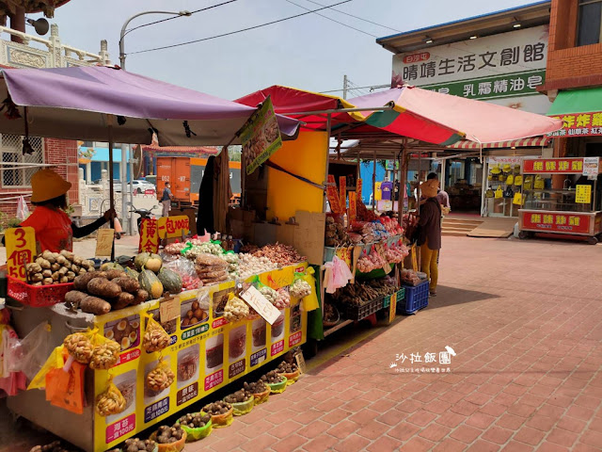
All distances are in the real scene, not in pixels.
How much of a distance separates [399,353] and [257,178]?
278cm

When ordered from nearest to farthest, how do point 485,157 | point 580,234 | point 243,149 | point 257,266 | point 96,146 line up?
point 257,266
point 243,149
point 580,234
point 485,157
point 96,146

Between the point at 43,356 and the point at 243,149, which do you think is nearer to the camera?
the point at 43,356

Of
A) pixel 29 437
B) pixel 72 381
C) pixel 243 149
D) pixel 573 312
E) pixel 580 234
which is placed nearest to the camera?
pixel 72 381

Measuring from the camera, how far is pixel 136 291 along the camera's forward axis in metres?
3.14

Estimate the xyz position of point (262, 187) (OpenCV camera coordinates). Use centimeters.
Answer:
(-49, -49, 575)

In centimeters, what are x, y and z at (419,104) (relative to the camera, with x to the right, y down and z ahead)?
(153, -157, 579)

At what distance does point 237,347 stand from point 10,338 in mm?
1754

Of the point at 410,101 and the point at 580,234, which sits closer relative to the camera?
the point at 410,101

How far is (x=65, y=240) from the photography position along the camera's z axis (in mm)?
4117

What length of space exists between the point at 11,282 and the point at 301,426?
7.89ft

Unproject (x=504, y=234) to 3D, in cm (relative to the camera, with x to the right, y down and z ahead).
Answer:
(737, 29, 1625)

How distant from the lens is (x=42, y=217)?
3.92 m

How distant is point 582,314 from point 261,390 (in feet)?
17.6

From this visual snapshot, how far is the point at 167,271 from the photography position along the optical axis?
3.50m

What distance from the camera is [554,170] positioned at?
14.5m

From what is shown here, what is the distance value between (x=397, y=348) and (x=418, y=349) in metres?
0.24

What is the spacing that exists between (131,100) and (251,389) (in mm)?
2639

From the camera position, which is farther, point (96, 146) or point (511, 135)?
point (96, 146)

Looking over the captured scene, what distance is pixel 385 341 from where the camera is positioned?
5742mm

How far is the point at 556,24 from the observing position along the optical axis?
16219 millimetres

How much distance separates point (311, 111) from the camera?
4887mm

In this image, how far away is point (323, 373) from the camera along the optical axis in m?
4.74
